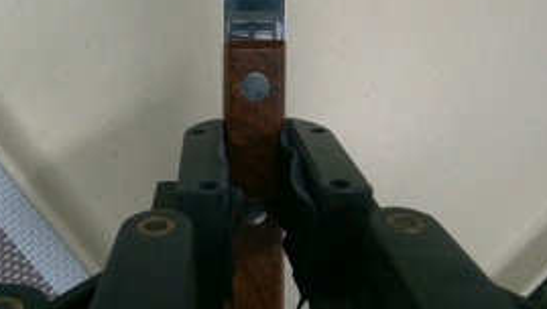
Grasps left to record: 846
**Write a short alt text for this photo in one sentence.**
A black gripper holds a riveted wooden handle over a speckled cream surface.

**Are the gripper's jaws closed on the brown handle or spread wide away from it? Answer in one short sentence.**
The jaws are closed on the handle.

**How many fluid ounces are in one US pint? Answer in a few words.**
16 US fluid ounces

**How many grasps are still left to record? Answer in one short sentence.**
There are 846 grasps left to record.

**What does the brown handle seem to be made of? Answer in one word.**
Wood

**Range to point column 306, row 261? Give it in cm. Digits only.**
8.2

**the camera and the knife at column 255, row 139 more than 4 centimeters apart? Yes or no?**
yes

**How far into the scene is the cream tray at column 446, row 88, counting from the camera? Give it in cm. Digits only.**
16.3

